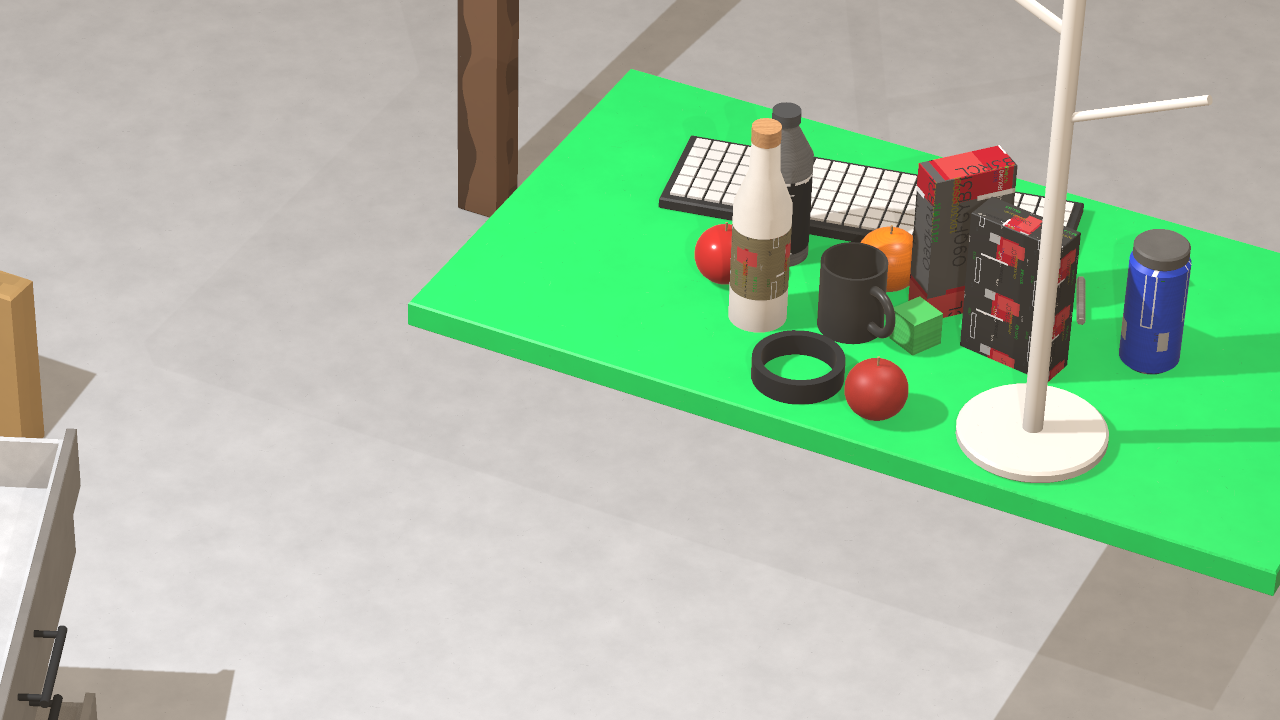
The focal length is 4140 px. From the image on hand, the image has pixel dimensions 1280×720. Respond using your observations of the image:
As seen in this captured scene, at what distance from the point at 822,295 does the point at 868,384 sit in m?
0.162

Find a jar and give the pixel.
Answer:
[1155,301]

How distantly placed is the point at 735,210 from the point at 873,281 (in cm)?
15.7

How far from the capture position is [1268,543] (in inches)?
156.22

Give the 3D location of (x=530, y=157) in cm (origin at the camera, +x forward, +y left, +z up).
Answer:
(616.2, 16.3, 30.1)

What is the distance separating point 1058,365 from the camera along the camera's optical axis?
164.36 inches

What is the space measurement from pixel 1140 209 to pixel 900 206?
5.778 feet

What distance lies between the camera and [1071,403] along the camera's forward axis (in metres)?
4.119

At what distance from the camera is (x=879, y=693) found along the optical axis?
5.195m

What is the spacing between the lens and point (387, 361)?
18.830 ft

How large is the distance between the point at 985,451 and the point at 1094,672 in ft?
4.094

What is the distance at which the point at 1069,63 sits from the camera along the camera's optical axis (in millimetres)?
3825

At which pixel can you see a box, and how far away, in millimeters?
[951,220], 4184 millimeters

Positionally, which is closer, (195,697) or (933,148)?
(195,697)

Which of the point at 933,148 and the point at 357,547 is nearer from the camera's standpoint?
the point at 357,547

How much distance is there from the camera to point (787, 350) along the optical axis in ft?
13.759

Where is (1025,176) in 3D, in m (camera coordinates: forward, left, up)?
(6.152, -0.572, 0.272)

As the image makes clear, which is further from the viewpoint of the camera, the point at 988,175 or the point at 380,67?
the point at 380,67

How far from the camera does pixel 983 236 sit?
4125 millimetres
